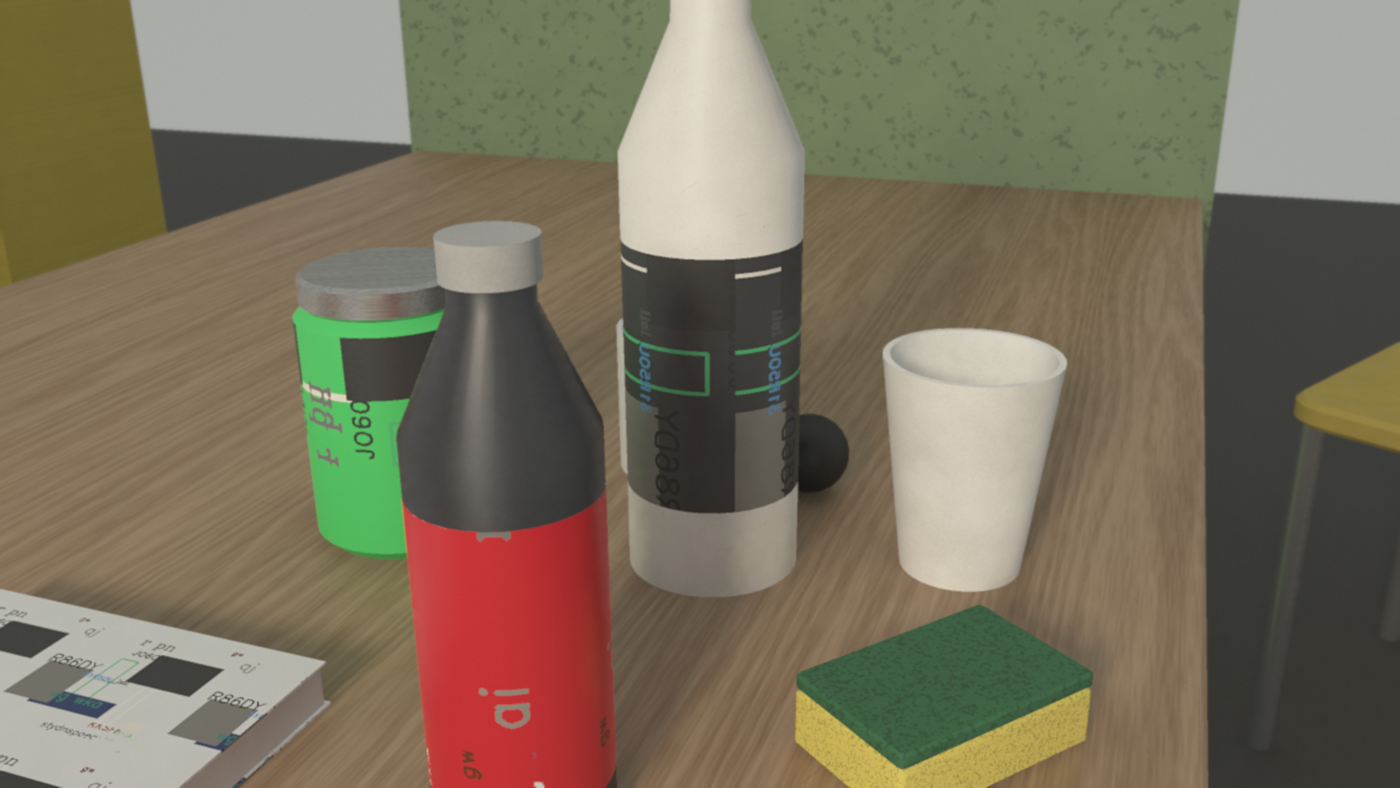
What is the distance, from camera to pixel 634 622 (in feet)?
1.776

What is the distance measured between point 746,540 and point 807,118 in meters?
0.921

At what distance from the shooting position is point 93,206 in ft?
6.324

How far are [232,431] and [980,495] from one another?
17.03 inches

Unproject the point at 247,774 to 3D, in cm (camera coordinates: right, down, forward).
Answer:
(-15.6, 13.1, 44.7)

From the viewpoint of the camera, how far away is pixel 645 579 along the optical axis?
0.574 m

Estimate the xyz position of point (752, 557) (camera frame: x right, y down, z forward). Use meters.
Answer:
(0.023, 0.070, 0.558)

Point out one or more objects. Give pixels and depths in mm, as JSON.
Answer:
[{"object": "sponge", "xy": [943, 705], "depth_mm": 434}, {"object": "ball", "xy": [820, 453], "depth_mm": 636}]

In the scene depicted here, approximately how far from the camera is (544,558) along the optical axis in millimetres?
372

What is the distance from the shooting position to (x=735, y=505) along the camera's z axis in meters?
0.546

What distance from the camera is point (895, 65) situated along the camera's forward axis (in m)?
1.346

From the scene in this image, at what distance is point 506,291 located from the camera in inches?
14.06

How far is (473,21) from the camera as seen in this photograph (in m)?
1.491

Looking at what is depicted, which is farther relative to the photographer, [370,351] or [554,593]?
[370,351]

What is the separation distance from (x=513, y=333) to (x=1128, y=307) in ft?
2.277

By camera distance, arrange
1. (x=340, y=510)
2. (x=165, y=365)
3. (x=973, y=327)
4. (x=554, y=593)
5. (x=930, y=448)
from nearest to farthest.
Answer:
(x=554, y=593) < (x=930, y=448) < (x=340, y=510) < (x=165, y=365) < (x=973, y=327)

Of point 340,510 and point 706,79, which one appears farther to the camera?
point 340,510

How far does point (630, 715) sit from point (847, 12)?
102.2cm
